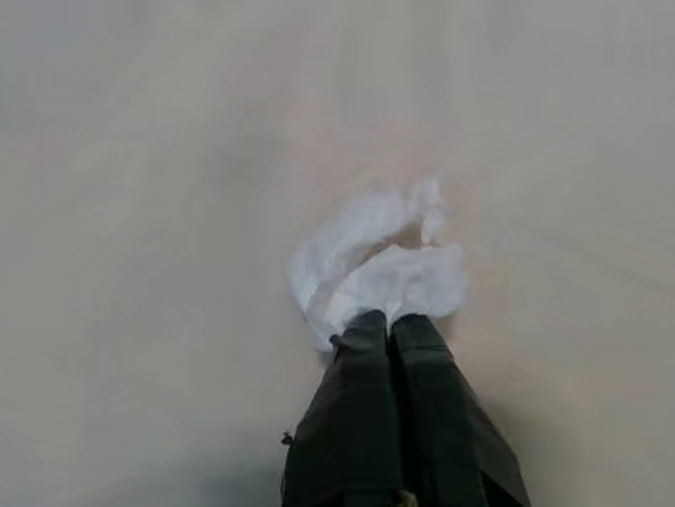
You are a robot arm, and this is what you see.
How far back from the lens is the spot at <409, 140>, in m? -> The depth is 0.151 metres.
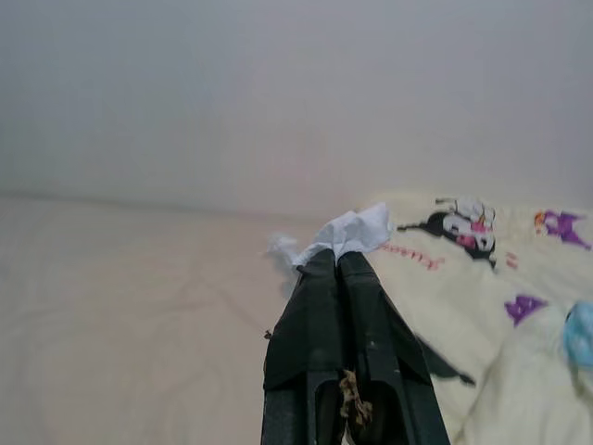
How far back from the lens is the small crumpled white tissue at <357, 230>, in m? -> The depth is 0.116 metres.
